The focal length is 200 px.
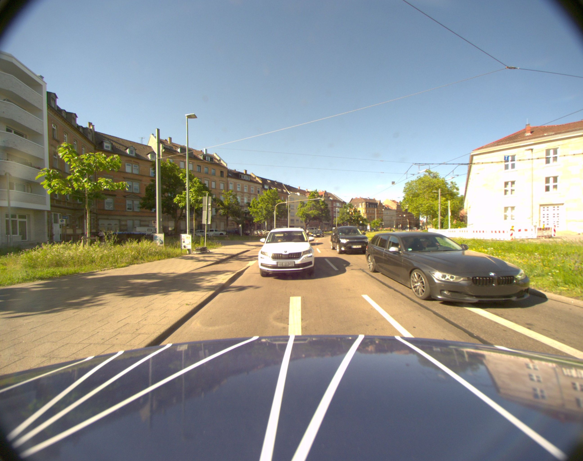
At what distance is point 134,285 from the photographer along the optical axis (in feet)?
20.0

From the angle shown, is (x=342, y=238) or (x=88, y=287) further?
(x=342, y=238)

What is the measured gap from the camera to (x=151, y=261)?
9.84 m

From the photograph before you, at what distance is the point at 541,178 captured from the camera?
2655 cm

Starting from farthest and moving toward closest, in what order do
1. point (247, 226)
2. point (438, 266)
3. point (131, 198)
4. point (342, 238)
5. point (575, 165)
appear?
point (247, 226), point (131, 198), point (575, 165), point (342, 238), point (438, 266)

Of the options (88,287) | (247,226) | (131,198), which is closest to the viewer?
(88,287)

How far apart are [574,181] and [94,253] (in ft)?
152

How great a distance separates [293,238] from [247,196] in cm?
5662

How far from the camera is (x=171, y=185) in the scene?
3574 cm

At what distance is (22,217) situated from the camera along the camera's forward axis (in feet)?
75.5

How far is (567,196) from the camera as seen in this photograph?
25.2 meters

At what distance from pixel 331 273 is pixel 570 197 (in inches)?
1471

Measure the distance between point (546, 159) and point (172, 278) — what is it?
44714 mm

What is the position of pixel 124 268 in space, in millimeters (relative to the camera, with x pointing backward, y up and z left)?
(-8156, -1425, 6694)

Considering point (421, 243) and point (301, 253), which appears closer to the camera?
point (421, 243)

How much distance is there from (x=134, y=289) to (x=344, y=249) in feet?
30.7

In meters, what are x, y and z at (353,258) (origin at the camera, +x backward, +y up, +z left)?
(-11.19, -1.42, -3.33)

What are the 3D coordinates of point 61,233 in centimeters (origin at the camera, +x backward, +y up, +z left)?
(-2623, -10, 2967)

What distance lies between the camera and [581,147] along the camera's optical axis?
24.5m

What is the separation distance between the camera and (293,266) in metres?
6.37

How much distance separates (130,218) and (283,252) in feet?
148

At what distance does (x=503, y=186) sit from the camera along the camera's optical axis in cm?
2868

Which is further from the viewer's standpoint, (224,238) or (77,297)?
(224,238)
